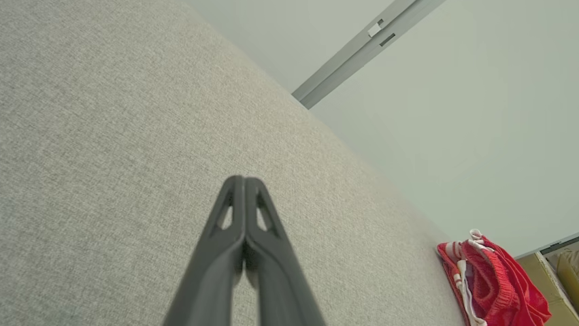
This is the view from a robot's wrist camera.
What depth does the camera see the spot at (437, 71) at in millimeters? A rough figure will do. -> 766 mm
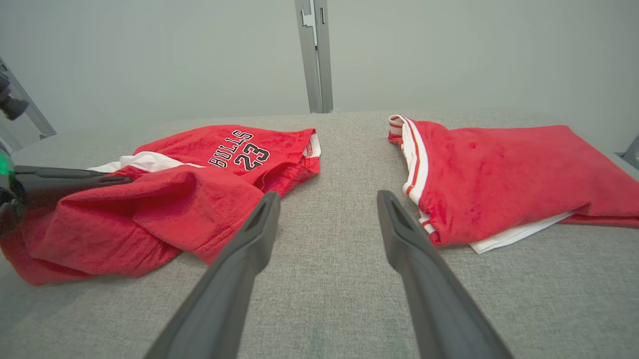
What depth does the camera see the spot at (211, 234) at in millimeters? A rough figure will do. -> 177 mm
